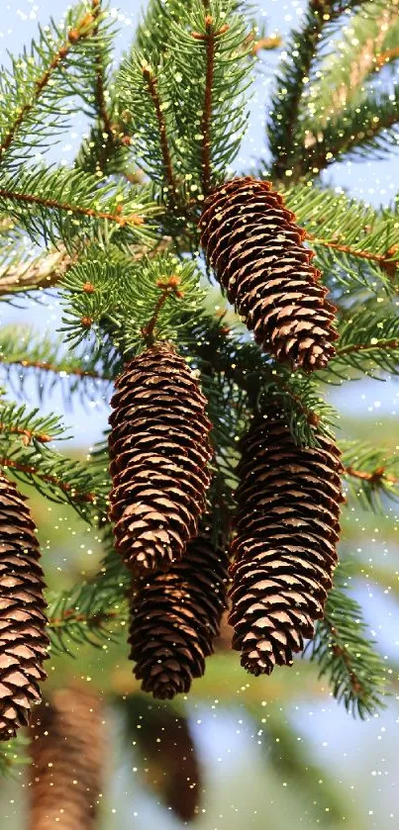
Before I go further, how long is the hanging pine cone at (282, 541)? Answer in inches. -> ~4.5 inches.
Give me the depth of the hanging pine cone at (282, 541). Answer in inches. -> ~25.5 inches.
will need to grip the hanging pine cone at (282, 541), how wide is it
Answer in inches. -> ~1.7 inches.
